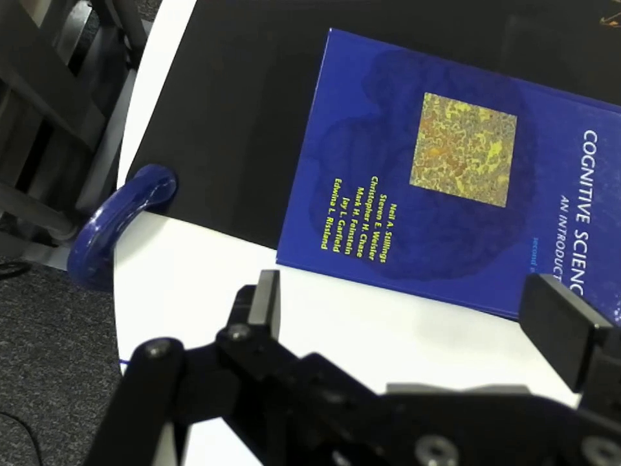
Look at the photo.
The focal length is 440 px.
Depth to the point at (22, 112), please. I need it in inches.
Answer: approx. 34 in
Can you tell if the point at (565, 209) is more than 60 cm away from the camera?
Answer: no
